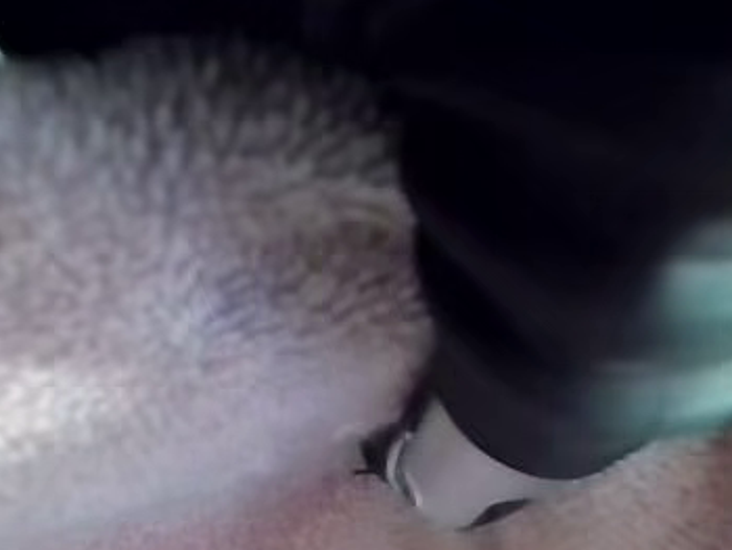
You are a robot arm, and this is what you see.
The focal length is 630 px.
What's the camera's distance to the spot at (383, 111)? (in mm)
83 mm
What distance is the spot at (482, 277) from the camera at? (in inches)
2.9 in
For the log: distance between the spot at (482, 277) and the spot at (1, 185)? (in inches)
2.3 in
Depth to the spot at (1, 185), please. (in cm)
7.6 cm
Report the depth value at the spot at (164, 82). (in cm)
7.7 cm
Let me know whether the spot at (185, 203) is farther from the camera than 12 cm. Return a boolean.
false
